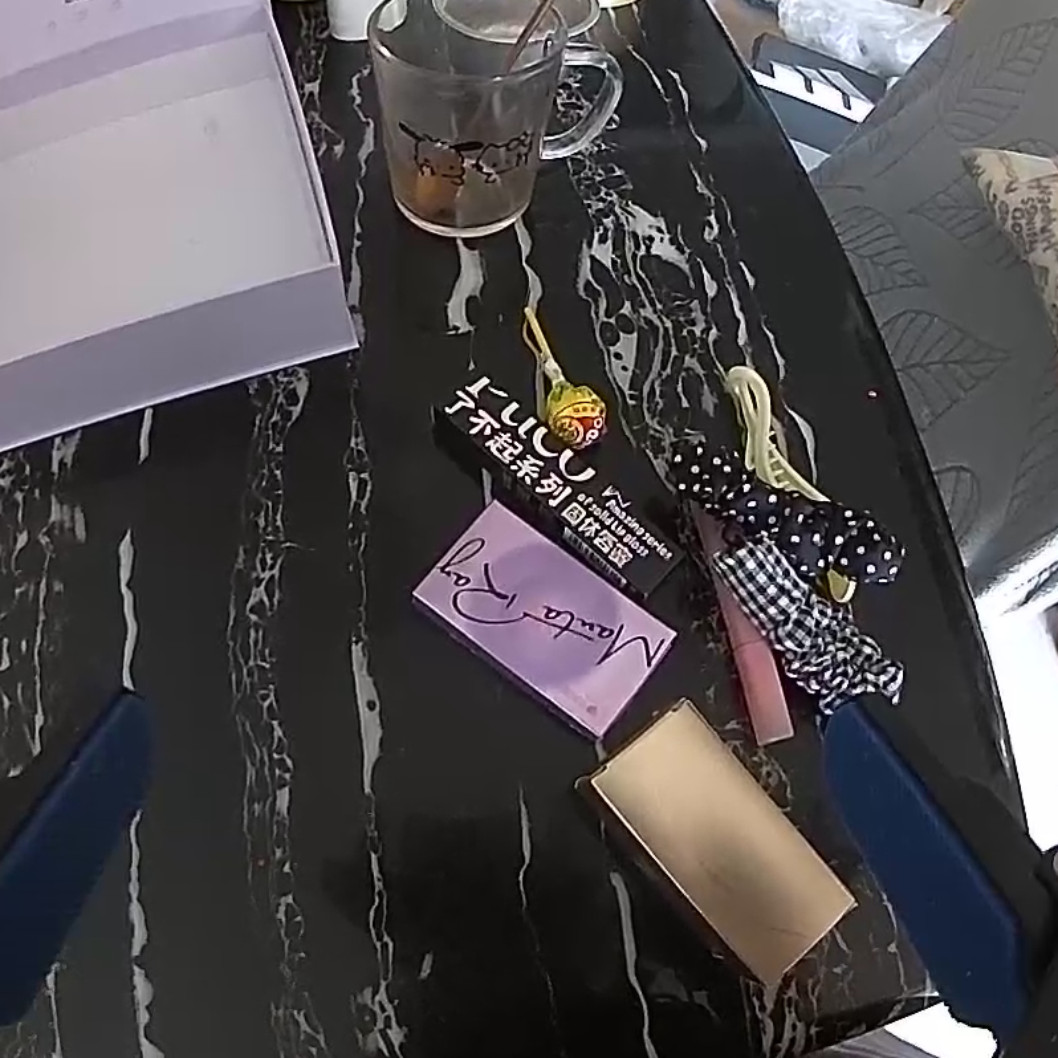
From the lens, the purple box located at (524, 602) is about 30 cm away.
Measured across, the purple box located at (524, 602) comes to 5 cm.
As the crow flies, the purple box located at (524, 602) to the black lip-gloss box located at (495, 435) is 7 cm.
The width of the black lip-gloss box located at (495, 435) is 3 cm.
